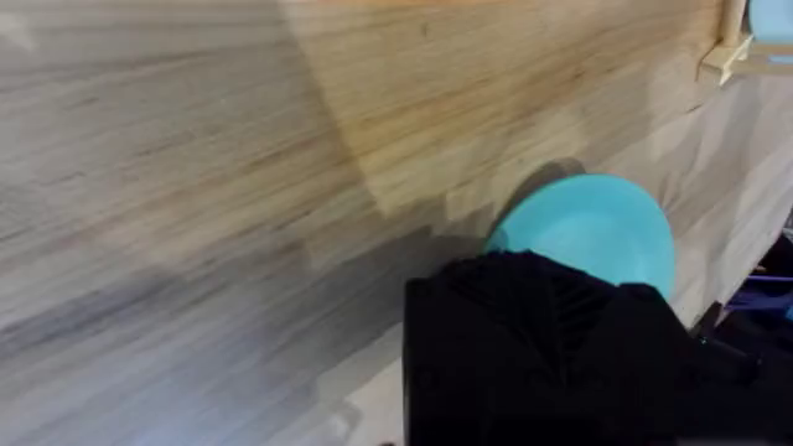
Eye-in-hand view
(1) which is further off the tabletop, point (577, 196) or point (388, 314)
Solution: Point (577, 196)
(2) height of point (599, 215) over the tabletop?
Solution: Roughly 2.8 centimeters
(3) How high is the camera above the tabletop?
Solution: Roughly 10.9 centimeters
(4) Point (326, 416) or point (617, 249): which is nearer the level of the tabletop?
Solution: Point (326, 416)
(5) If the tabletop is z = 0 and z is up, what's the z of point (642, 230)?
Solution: Roughly 4.0 centimeters
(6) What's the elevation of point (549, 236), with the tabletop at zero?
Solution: Roughly 2.0 centimeters
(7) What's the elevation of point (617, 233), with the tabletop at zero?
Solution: Roughly 3.3 centimeters
